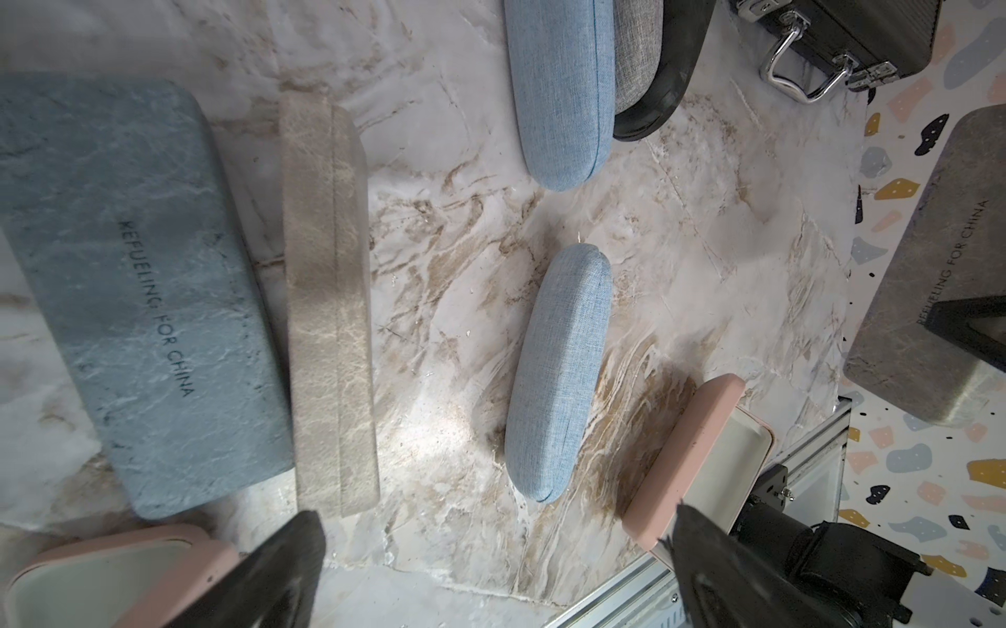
| the light blue fabric case at pixel 557,369 span | 15.5 cm |
| the light blue fabric case at pixel 557,369 width (real) | 5.2 cm |
| the grey fabric case at pixel 637,48 camera distance | 19.4 cm |
| shallower of the black hard case at pixel 849,33 and the marble-patterned desk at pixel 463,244 | the marble-patterned desk |
| which nearer the pink open case at pixel 691,451 or the beige marbled case at pixel 329,305 | the beige marbled case |
